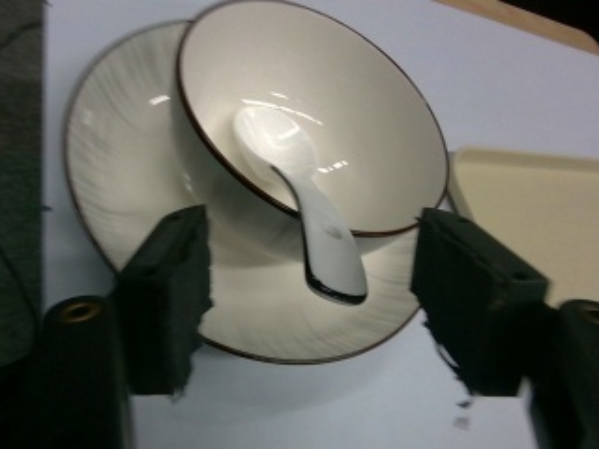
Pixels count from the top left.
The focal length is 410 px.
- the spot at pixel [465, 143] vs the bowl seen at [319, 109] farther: The spot at pixel [465, 143].
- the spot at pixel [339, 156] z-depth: 20 centimeters.
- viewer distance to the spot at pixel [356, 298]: 10 centimeters.
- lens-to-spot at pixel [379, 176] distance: 19 centimeters.
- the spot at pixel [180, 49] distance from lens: 14 centimeters.
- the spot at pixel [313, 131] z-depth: 20 centimeters.
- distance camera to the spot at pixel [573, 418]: 6 centimeters.
